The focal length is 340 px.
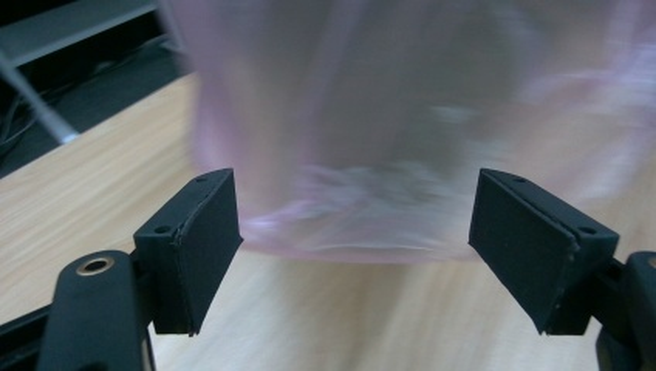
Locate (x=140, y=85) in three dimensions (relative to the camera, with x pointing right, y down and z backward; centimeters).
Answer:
(-95.8, -51.0, -170.9)

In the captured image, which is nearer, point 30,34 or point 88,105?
point 30,34

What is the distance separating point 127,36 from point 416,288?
2.25 m

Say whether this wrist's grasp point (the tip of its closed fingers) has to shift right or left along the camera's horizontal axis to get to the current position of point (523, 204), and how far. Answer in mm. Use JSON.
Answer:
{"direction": "right", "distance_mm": 37}

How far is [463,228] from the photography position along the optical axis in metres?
0.24

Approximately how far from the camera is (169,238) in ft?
0.23

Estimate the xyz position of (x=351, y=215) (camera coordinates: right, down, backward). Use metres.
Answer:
(0.018, 0.022, -0.239)

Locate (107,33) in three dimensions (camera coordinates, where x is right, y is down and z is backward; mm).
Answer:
(-1193, -828, -1809)

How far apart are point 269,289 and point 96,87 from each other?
1990mm

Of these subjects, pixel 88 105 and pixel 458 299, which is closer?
pixel 458 299

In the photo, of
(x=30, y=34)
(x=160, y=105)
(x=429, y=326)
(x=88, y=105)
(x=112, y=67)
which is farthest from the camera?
(x=112, y=67)

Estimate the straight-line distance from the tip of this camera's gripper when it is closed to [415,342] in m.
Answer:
0.12

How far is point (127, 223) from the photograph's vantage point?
0.27 metres

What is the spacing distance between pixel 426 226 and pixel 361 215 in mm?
47

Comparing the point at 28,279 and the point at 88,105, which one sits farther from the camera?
the point at 88,105

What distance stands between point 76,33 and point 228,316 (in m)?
1.89

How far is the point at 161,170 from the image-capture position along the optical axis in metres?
0.31

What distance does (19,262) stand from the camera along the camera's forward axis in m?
0.25

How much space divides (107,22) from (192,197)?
200.7 cm

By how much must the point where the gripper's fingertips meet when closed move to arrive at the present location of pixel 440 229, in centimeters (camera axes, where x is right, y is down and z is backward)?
(7.0, 2.5, -12.5)

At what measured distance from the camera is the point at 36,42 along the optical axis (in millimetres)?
1437

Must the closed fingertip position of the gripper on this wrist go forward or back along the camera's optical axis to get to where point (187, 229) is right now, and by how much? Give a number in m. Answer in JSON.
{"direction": "back", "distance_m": 0.039}

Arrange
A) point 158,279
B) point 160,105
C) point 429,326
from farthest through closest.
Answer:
point 160,105
point 429,326
point 158,279

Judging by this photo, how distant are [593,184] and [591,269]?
0.805 feet

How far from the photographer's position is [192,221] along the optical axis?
7.6 centimetres

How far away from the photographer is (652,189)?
0.26 meters

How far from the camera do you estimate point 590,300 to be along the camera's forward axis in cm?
7.1
